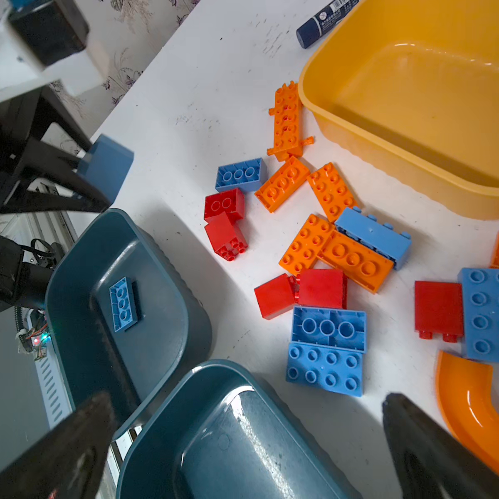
Operator: Is there more horizontal room between the blue brick @ (493,324) and the left edge of the photo than between it and the right edge?
Robot: yes
Operator: Would a small move of the gripper to the camera's left take it farther from the blue brick @ (493,324)?
Robot: yes
